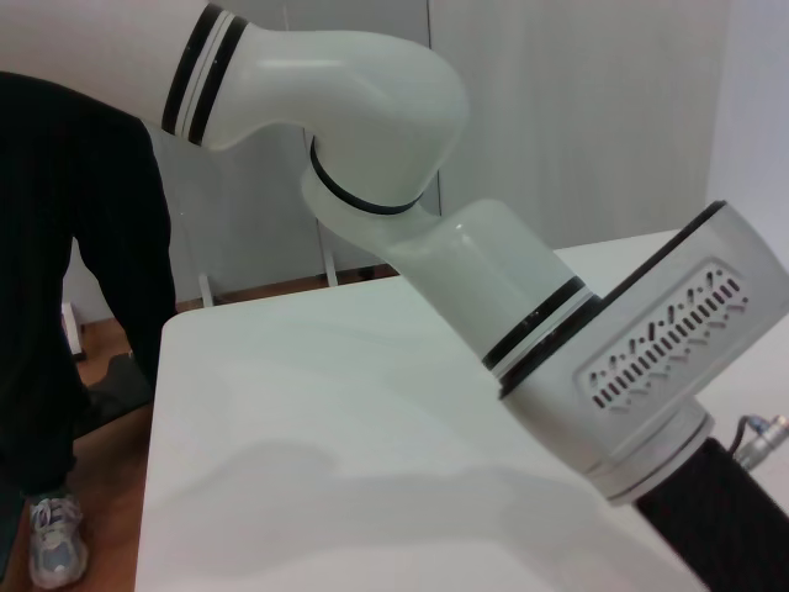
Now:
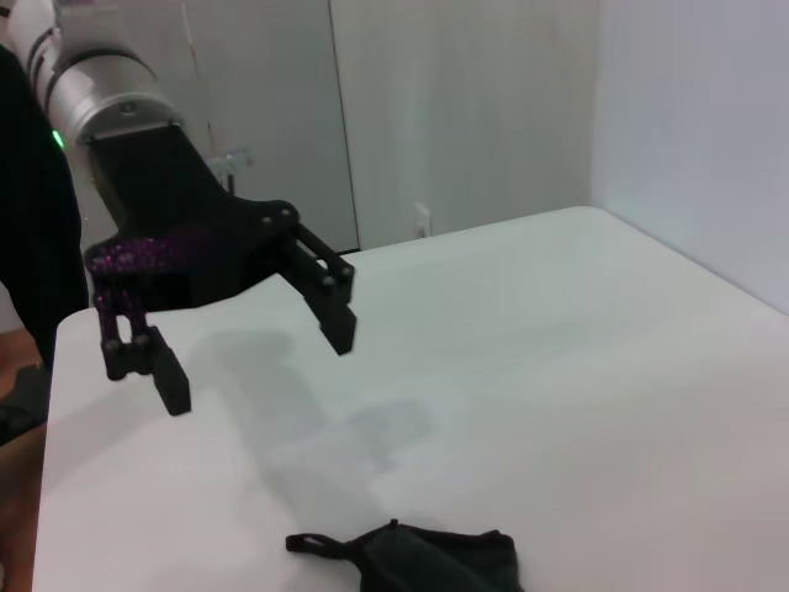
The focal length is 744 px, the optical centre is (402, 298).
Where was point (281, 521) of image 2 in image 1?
[381, 542]
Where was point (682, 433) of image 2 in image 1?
out of view
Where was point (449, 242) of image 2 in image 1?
hidden
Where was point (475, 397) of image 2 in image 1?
hidden
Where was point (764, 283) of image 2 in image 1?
out of view
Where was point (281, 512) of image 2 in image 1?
[381, 533]
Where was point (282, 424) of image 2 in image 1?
[381, 440]
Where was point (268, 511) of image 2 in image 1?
[367, 530]
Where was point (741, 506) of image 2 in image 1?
out of view
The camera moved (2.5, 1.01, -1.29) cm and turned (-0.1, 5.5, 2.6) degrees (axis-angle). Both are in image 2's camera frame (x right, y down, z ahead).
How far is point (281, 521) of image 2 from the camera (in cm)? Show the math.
Same point in image 1: (381, 542)
Lens distortion: small
With the camera's turn undone = (381, 542) rotated by (0.1, -5.5, -2.6) degrees = (320, 545)
Disparity in x = 320 - 281 = 39 px
Pixels from centre = 320 - 402 = -82 px
Depth = (focal length * move right - pixels from centre * move ahead) / disparity = (744 * 2.5 - (-82) * (-1.29)) / 39 = (1860 - 105.78) / 39 = 1754.22 / 39 = 45.0 cm
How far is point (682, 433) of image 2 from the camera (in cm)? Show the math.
Same point in image 1: out of view, so can't triangulate
Estimated depth: about 50.7 cm
